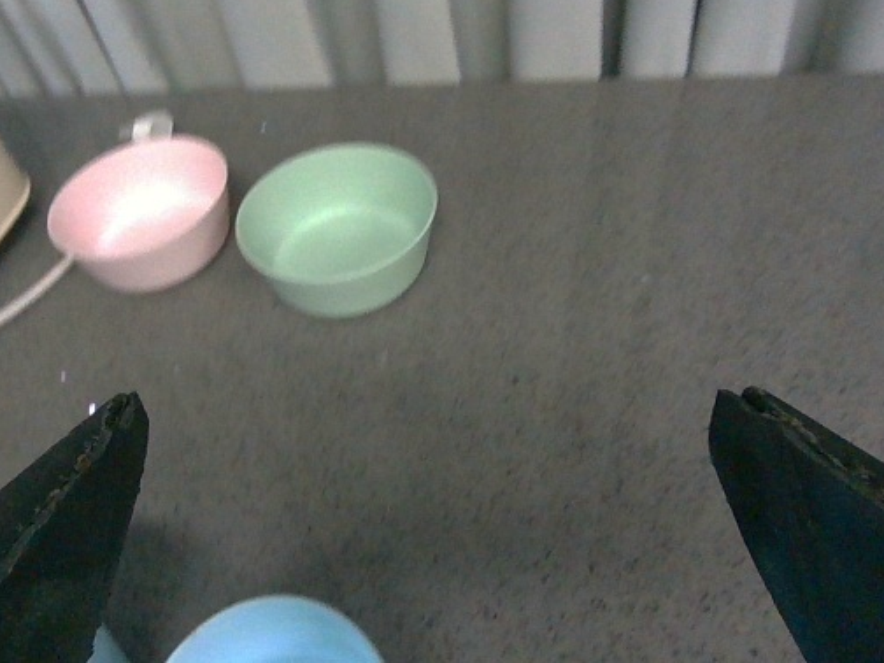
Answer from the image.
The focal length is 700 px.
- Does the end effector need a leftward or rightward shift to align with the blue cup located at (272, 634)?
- left
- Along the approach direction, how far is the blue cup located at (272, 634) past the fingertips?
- 5.5 centimetres
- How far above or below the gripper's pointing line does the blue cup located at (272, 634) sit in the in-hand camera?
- 14.8 centimetres down
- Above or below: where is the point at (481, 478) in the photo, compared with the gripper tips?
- below
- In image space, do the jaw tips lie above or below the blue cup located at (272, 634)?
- above
